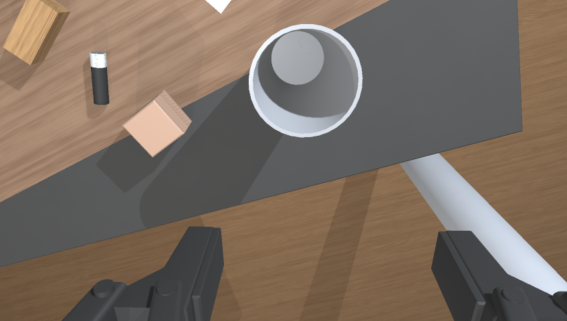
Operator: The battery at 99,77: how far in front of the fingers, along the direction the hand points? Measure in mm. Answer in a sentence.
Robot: I'd say 273 mm.
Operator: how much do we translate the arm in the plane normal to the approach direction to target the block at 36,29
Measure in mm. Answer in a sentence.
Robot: Move 244 mm left and 29 mm up.
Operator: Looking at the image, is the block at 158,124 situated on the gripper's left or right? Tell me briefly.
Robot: Left.
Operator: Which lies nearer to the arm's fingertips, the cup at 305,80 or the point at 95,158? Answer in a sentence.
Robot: The cup at 305,80 sits closer.
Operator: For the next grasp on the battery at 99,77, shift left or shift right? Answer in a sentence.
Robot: I'm going with left.
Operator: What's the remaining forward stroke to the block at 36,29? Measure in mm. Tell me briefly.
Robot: Close to 262 mm.
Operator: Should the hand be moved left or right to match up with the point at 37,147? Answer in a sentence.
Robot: It's left for the point at 37,147.
